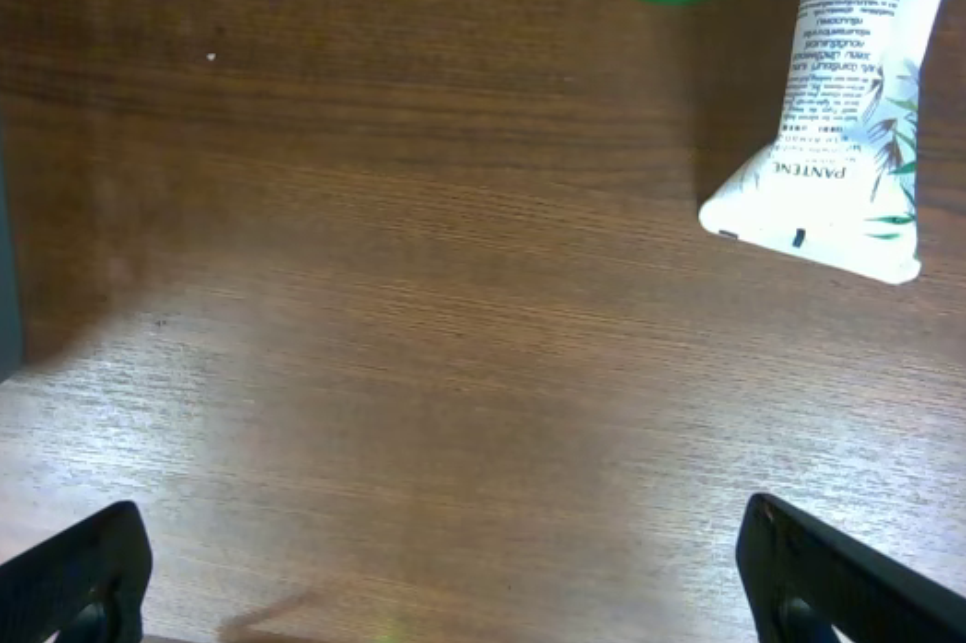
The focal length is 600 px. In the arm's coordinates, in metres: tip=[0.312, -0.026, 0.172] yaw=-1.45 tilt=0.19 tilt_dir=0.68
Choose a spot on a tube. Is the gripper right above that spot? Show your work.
Tube: at (817, 201)
Spot straight below the gripper: (486, 276)
Offset right in the image ≈ 0.115 m
Offset up in the image ≈ 0.040 m
Image right, in the arm's axes = (cos(yaw), sin(yaw)) = (cos(-1.45), sin(-1.45)) = (0.121, -0.993)
Image up, in the arm's axes = (-sin(yaw), cos(yaw)) = (0.993, 0.121)
Move = offset right × image right + offset up × image up = 0.115 × (0.121, -0.993) + 0.040 × (0.993, 0.121) = (0.054, -0.109) m
New position = tip + move = (0.312, -0.026) + (0.054, -0.109) = (0.366, -0.135) m
Distance to move = √(0.054² + (-0.109)²) = 0.122 m
Lined up (within 0.02 m)? 0.122 ≥ 0.02, so no
